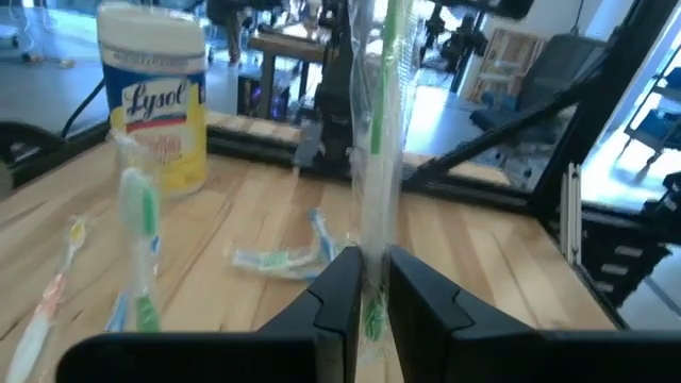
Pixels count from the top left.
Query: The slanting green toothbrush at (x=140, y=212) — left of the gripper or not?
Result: yes
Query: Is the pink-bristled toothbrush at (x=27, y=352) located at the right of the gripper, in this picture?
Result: no
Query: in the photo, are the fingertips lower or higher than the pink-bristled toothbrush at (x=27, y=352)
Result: higher
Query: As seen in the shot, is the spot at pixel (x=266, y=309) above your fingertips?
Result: no
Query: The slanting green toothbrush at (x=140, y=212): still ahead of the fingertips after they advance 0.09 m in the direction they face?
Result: no
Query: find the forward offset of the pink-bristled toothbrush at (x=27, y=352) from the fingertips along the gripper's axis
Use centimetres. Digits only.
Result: 10.1
